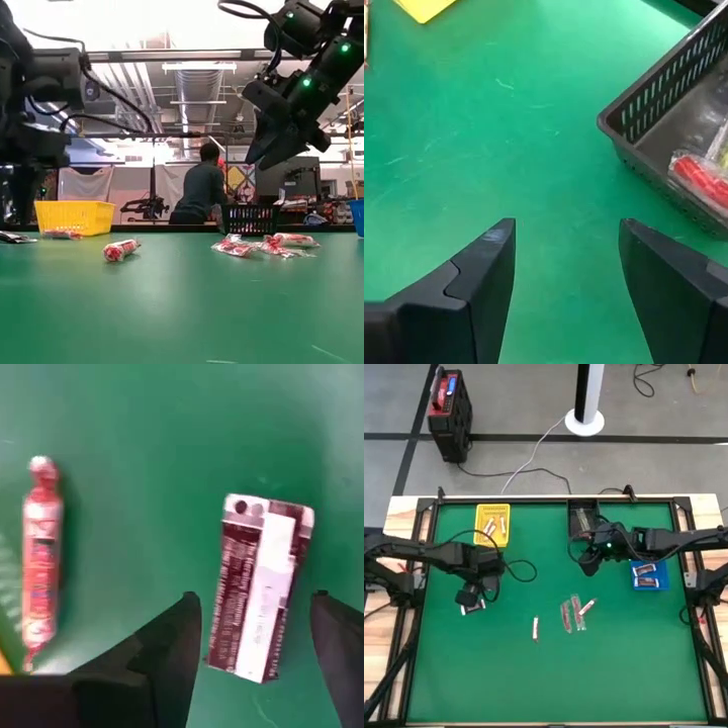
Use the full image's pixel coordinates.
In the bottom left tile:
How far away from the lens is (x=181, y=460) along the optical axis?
0.390 ft

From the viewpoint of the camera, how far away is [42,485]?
0.428 feet

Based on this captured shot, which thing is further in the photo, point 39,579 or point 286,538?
point 39,579

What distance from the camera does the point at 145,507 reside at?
0.421 feet

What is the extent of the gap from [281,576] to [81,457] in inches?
3.41

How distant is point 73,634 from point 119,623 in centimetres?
2.5

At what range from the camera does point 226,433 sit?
0.112 metres

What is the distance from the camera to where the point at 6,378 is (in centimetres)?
13.0

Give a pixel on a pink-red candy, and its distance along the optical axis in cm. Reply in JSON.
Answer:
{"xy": [42, 575], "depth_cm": 13.8}

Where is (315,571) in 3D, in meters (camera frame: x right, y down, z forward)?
(0.049, 0.010, 0.116)

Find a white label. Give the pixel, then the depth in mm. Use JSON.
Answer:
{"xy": [262, 556], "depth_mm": 111}

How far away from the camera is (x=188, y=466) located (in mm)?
119

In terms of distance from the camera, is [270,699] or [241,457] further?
[270,699]

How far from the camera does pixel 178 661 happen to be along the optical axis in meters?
0.076

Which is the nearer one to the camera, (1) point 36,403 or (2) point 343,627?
(2) point 343,627

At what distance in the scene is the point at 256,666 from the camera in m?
0.118

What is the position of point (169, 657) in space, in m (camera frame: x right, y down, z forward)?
(-0.002, 0.023, 0.069)

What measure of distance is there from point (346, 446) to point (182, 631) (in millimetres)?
79

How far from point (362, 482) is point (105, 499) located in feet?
0.309
